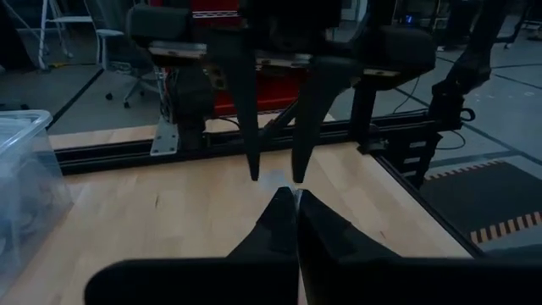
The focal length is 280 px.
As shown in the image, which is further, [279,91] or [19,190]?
[279,91]

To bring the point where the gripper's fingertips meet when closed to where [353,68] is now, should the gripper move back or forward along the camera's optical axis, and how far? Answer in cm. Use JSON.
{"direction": "forward", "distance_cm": 6.0}

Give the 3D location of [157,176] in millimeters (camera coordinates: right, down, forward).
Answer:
(-213, 40, 503)

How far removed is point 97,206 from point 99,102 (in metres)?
3.00

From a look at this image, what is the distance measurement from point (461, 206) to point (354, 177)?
4.547ft

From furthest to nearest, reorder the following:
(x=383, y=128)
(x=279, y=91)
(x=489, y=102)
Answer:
(x=489, y=102) → (x=279, y=91) → (x=383, y=128)

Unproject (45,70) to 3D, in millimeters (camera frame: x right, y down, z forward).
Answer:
(-3055, -1130, 3638)

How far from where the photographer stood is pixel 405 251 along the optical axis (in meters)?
0.37

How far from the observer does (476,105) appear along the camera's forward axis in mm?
2881

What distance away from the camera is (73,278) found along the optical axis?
32.9 cm

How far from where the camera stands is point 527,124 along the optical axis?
2.48 m

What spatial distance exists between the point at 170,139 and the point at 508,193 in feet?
6.40

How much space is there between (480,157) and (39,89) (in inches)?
177.64

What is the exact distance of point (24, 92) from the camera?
3064 mm

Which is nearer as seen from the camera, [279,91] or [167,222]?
[167,222]

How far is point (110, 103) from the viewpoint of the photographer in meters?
2.86

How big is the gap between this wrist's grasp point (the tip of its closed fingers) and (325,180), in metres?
0.40

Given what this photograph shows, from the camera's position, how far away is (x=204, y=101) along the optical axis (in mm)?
499

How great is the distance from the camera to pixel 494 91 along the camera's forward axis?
3257mm

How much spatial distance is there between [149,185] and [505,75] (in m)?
4.92

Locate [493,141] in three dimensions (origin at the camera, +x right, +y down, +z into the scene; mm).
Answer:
(1813, -106, 2227)

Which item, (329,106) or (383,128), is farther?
(383,128)

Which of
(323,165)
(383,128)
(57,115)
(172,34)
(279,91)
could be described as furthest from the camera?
(57,115)

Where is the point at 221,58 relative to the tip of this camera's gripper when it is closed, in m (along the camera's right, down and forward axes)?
(-0.041, -0.077, 0.053)

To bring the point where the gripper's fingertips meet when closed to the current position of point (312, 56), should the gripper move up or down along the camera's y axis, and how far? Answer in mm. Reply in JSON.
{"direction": "up", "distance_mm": 86}

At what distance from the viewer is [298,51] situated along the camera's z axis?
7.18 inches

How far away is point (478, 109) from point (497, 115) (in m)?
0.17
